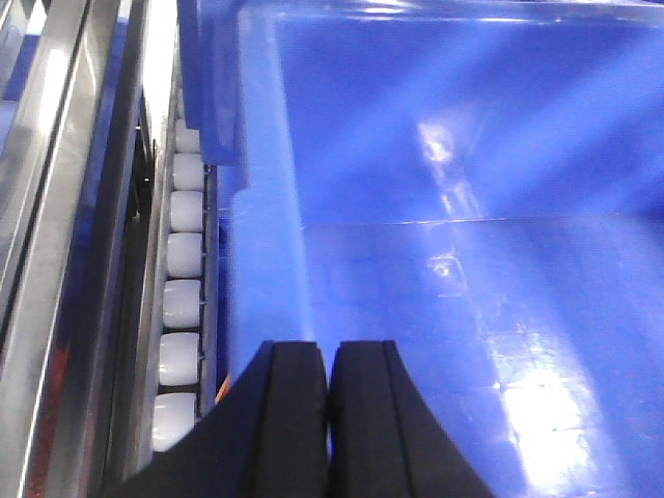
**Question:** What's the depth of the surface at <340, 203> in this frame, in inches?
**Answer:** About 13.7 inches.

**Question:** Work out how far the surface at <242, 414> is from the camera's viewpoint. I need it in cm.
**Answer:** About 8.4 centimeters.

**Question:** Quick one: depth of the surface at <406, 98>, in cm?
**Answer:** About 27.6 centimeters.

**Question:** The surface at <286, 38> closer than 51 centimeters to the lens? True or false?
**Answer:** True.

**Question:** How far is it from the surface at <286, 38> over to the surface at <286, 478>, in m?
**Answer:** About 0.217 meters.

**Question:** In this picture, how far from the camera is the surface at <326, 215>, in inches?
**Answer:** About 14.1 inches.

